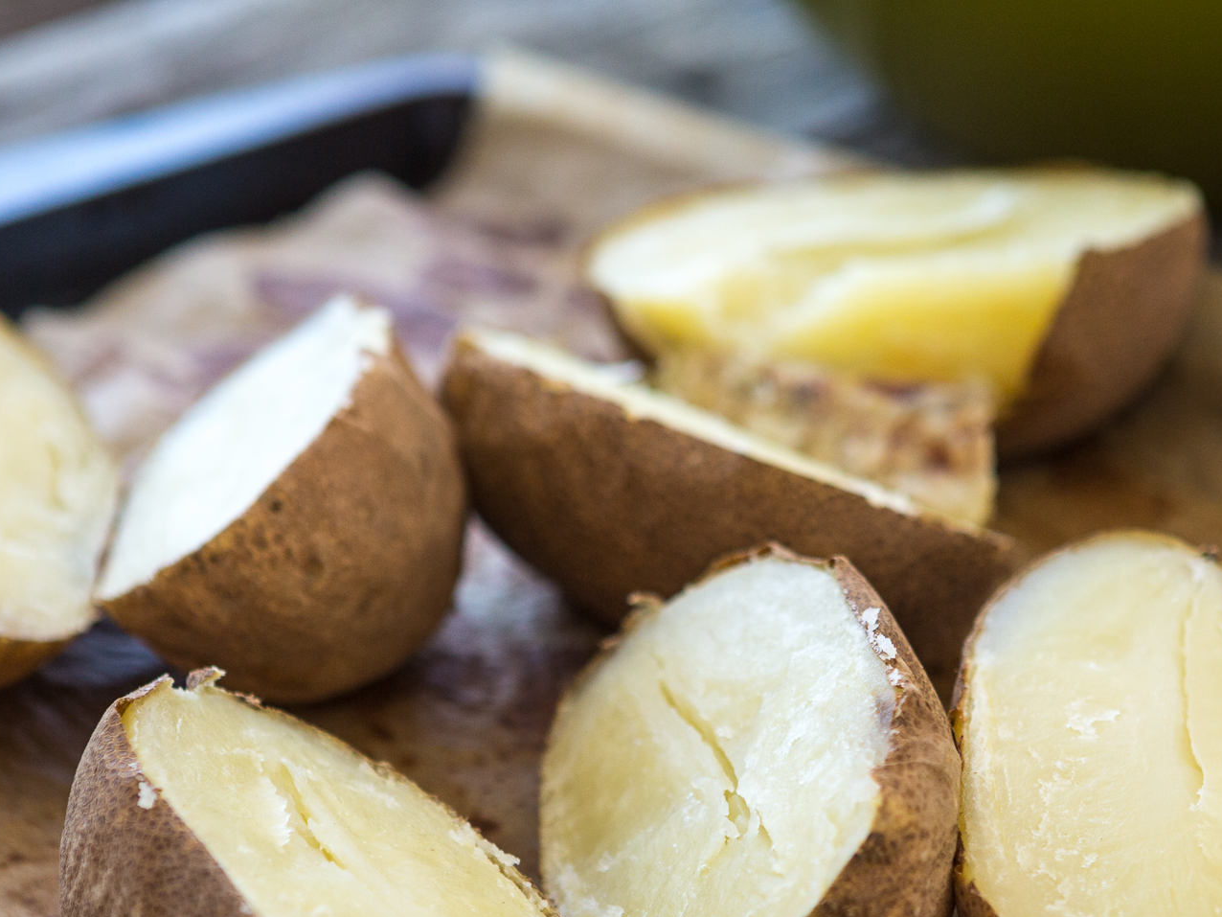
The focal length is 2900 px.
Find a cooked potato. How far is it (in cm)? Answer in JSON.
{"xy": [928, 284], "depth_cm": 46.9}
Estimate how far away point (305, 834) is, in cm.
34.3
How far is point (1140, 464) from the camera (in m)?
0.500
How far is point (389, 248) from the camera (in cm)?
54.9
